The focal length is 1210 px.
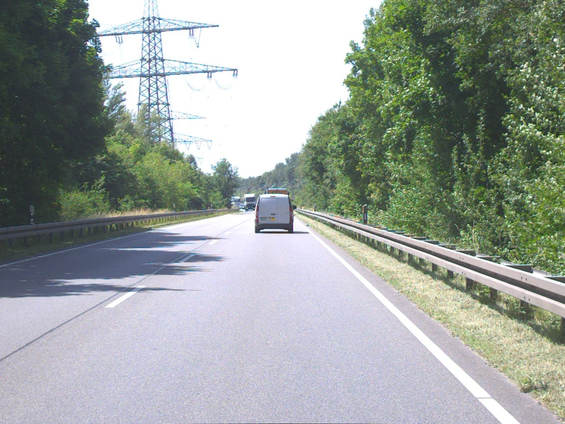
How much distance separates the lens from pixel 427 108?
1378 inches

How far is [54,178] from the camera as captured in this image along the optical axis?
54.7 meters

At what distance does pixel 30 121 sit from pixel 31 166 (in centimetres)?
1095

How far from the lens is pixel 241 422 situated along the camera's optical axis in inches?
327

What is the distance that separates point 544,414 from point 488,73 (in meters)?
21.5

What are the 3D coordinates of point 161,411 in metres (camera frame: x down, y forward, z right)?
(1.43, 8.72, -0.87)

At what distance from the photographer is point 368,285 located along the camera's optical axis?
68.8 ft

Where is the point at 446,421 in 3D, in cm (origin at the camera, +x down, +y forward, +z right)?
(142, 825, 112)

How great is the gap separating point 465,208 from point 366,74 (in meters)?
21.7

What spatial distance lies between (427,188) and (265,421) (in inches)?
1514

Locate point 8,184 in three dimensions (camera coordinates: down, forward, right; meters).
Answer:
(-0.93, 41.85, -9.48)

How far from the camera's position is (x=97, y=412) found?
8607 millimetres

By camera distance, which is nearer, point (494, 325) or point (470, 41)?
point (494, 325)

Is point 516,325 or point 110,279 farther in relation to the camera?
point 110,279

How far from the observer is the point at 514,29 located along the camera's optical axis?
29936mm

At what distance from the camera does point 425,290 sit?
1882 centimetres

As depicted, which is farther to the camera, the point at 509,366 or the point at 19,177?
the point at 19,177

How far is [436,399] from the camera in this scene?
360 inches

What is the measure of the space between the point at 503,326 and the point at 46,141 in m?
33.9

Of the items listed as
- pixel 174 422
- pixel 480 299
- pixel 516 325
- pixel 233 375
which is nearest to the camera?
pixel 174 422

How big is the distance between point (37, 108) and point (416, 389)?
32.3 meters

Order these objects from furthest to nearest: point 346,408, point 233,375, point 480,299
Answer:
point 480,299 → point 233,375 → point 346,408

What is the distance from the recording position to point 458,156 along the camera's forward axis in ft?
133
